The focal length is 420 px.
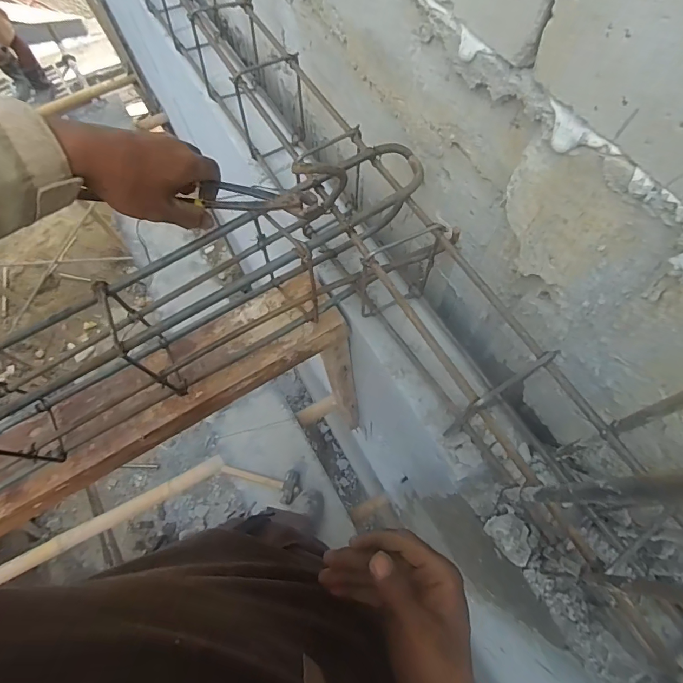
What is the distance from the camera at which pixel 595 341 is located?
36.9cm

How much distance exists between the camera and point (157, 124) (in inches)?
94.27

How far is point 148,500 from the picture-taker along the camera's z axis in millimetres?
1709

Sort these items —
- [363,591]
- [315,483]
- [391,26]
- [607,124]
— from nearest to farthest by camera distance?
[607,124]
[363,591]
[391,26]
[315,483]

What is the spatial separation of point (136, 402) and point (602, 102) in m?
0.544

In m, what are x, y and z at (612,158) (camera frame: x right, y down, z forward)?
(0.179, -0.121, 0.279)

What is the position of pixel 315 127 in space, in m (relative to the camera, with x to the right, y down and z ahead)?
(-0.043, -0.359, 0.711)

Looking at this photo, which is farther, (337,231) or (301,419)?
(301,419)

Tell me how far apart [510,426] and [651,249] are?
0.260 metres

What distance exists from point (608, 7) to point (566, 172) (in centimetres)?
10.2

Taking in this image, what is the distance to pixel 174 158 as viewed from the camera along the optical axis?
363 millimetres

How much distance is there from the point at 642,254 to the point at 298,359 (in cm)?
39.5

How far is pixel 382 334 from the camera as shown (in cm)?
55.1

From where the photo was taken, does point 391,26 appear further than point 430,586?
Yes

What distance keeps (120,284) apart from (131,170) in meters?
0.142

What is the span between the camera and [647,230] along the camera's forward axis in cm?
28.4

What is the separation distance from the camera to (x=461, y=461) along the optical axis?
1.560 feet

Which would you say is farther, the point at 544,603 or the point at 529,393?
the point at 529,393

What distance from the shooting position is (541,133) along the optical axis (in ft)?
1.064

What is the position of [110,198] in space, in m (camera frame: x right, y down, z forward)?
(-0.180, -0.111, 0.329)

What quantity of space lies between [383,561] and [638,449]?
25.0cm

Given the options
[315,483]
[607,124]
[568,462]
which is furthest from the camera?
[315,483]

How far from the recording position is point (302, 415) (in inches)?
65.97
